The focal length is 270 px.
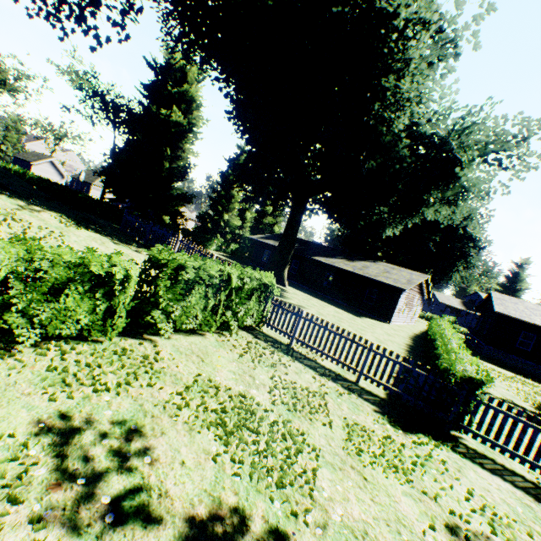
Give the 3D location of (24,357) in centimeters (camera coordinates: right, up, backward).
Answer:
(-416, -146, -457)

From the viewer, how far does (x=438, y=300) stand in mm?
67750

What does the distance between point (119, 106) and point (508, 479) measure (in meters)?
49.5

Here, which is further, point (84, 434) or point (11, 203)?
point (11, 203)

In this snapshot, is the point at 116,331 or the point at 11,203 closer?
the point at 116,331

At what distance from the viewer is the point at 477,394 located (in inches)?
277

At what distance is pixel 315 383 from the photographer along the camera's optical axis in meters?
7.47

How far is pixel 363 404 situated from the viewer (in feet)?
23.6

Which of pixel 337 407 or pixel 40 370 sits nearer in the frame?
pixel 40 370

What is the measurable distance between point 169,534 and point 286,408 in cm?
328

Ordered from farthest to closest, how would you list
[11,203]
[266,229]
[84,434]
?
1. [266,229]
2. [11,203]
3. [84,434]

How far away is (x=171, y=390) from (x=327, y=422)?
3265 millimetres

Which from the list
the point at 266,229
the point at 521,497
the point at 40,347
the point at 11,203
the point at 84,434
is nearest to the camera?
the point at 84,434

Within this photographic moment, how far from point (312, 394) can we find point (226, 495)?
3.68m

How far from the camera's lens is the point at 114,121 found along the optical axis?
1483 inches

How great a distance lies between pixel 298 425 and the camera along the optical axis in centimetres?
532

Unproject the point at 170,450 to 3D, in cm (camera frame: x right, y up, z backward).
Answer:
(-139, -250, -375)

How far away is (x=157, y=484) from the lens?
3.23m

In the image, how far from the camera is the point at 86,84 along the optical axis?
30.6 metres

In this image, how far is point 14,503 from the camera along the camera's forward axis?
2566 millimetres

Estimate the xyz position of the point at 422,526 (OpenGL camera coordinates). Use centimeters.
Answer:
(223, -375, -397)

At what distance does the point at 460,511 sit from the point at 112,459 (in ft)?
18.1

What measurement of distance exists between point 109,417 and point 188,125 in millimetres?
41083
